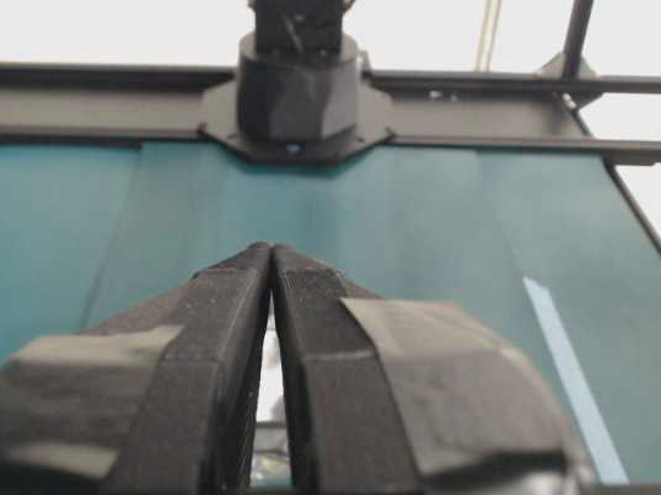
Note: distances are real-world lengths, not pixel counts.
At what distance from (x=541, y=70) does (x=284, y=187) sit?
386 mm

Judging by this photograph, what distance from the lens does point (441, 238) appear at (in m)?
0.658

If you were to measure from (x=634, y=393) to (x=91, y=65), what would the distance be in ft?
2.351

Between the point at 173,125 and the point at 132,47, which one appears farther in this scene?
the point at 132,47

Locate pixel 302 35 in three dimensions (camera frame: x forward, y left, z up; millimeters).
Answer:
(742, 26, 203)

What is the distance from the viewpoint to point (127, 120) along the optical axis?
33.19 inches

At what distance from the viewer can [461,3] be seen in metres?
1.385

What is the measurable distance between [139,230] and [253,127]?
7.26 inches

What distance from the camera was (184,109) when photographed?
872mm

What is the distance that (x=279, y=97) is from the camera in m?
0.747

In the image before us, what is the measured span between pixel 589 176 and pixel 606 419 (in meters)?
0.331

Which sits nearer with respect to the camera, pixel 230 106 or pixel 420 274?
pixel 420 274

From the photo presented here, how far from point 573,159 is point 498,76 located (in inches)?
6.87

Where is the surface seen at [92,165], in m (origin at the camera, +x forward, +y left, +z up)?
(0.754, 0.233, 0.081)

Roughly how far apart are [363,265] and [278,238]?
7.8cm

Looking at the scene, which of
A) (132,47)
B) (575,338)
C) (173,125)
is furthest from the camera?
(132,47)

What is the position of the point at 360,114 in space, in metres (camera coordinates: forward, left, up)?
(0.828, -0.032, 0.141)

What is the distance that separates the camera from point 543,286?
612mm

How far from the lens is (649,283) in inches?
24.61

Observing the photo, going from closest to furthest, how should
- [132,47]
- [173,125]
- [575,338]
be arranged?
[575,338] < [173,125] < [132,47]

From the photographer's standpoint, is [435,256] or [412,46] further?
[412,46]

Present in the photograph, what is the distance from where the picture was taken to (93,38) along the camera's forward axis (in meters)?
1.398

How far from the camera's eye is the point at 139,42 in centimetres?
139.4
